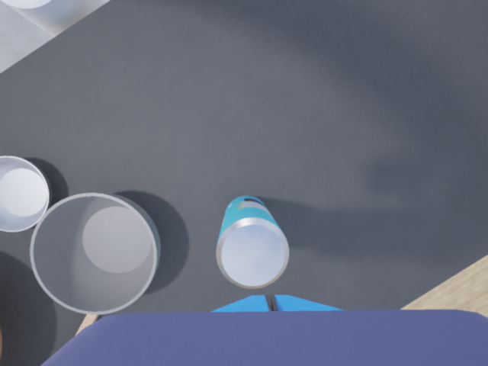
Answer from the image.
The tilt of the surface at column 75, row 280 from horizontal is 67°.
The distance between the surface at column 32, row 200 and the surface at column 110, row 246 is 106 mm.
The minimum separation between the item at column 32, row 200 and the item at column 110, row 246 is 21 mm.
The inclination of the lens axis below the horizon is 85°.
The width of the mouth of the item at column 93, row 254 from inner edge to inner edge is 120 mm.
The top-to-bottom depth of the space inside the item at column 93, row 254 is 50 mm.
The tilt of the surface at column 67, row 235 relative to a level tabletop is 59°.
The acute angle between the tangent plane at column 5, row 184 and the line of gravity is 90°.
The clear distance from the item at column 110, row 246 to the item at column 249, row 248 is 69 mm.
